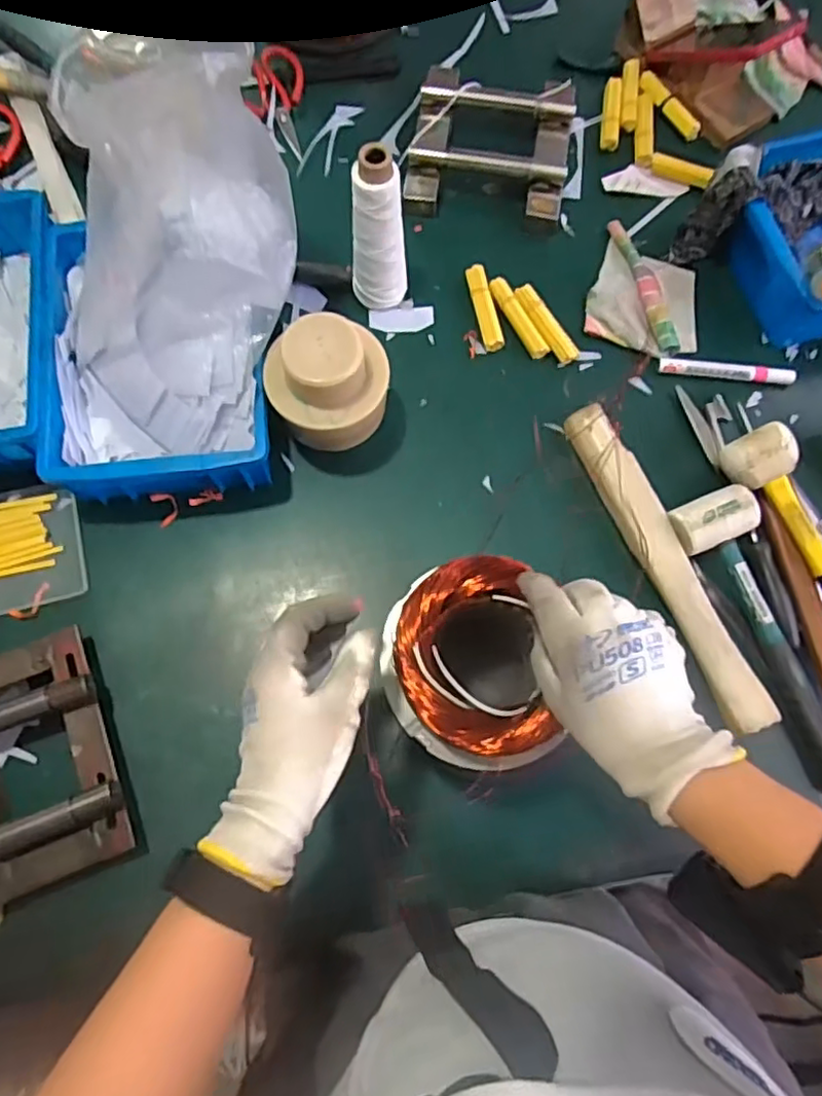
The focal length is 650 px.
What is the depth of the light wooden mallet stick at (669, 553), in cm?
62.2
